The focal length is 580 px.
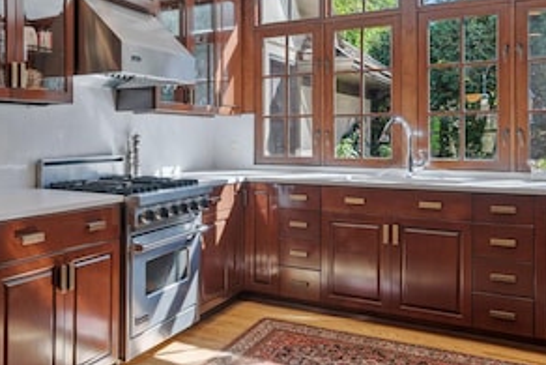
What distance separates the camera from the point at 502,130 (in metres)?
4.48

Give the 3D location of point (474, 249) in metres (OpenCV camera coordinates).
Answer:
(1.14, 0.39, 3.86)

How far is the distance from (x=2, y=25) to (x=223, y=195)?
1944 mm

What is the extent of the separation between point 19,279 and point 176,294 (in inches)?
52.4

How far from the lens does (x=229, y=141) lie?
5.17m

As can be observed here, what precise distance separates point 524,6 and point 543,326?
2107 millimetres

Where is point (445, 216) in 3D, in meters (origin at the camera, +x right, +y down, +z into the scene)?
(1.00, 0.19, 3.90)

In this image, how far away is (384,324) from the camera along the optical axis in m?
4.08

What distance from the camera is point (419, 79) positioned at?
4653 millimetres

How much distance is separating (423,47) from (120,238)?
2.85 m

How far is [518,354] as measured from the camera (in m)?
3.72

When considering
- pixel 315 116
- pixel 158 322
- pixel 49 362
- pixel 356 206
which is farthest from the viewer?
pixel 315 116

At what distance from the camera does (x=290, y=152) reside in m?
5.08

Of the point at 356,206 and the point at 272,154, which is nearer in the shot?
the point at 356,206

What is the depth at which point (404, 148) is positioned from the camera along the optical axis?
469cm

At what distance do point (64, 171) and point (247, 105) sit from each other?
6.86ft

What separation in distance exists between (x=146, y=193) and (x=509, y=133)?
269 centimetres

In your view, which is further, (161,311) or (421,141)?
(421,141)

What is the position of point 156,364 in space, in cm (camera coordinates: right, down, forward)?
(-64, 97, 314)

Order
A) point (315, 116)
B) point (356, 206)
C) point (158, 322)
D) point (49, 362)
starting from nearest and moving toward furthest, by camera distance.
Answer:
point (49, 362)
point (158, 322)
point (356, 206)
point (315, 116)

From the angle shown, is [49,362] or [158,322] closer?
[49,362]

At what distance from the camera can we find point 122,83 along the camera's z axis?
3664 millimetres

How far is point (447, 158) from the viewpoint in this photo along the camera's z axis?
4.66 meters
